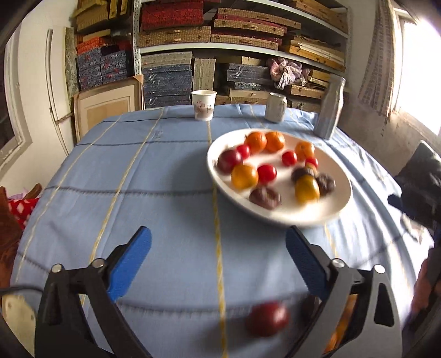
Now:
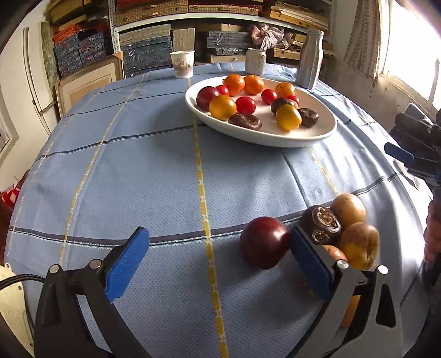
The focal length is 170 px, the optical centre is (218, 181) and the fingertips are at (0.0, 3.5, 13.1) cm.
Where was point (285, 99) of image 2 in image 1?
[306, 167]
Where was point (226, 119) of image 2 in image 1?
[247, 190]
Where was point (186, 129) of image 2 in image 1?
[206, 195]
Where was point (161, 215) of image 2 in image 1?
[180, 290]
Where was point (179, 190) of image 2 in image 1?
[198, 268]
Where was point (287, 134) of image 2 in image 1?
[303, 209]
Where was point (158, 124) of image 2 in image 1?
[177, 181]
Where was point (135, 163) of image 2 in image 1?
[154, 228]
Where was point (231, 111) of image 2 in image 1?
[252, 182]
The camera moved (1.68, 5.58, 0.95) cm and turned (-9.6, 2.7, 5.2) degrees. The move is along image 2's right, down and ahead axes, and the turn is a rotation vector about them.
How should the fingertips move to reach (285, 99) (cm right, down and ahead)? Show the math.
In image 1: (306, 167)
Lens distortion: too large to triangulate
Depth by eye ≈ 22.4 cm
Right of the camera ≈ 10.4 cm
Down from the camera ≈ -12.6 cm
Offset = (right, down, depth) − fingertips = (10.4, -12.6, 22.4) − (0.0, 3.5, 13.1) = (10.4, -16.1, 9.3) cm
Would the fingertips close on that exact spot? no
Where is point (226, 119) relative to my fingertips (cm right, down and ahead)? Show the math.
In image 1: (247, 190)
Lens distortion: too large to triangulate
Depth by eye ≈ 22.5 cm
Right of the camera ≈ 1.1 cm
Down from the camera ≈ -8.7 cm
Offset = (right, down, depth) − fingertips = (1.1, -8.7, 22.5) − (0.0, 3.5, 13.1) = (1.1, -12.2, 9.4) cm
Would the fingertips close on that exact spot? no
